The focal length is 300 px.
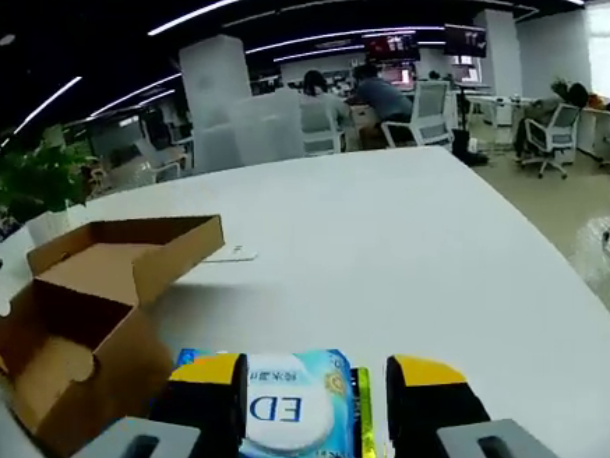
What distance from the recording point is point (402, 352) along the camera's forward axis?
0.24m

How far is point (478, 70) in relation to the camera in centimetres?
269.8

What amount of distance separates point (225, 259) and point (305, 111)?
2.35m

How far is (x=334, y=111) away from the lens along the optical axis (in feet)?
8.42

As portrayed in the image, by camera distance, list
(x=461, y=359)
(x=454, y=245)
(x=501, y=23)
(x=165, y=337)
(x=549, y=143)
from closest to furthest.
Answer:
1. (x=461, y=359)
2. (x=165, y=337)
3. (x=454, y=245)
4. (x=549, y=143)
5. (x=501, y=23)

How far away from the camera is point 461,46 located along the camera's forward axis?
250.3 centimetres

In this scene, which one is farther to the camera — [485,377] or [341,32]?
[341,32]

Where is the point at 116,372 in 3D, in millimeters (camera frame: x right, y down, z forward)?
(-152, 116, 181)

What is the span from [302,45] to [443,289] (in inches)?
222.89

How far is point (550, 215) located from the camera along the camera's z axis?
1810 millimetres

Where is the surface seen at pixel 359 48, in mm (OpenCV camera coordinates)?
(1020, -3370, 4675)

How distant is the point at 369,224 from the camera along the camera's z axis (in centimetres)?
48.2

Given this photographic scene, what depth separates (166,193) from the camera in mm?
944

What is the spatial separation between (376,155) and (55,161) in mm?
977

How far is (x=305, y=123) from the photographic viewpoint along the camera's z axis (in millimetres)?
2620

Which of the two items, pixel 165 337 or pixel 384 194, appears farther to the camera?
pixel 384 194

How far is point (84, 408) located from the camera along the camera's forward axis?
143mm

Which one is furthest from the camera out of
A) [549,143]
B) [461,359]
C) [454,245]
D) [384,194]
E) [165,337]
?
[549,143]

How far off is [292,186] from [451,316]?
0.54 m

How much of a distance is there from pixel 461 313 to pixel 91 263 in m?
0.49

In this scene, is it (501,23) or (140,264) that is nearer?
(140,264)

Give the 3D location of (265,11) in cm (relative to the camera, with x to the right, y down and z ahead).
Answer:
(-66.7, -371.9, 400.2)

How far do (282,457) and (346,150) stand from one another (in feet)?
9.53
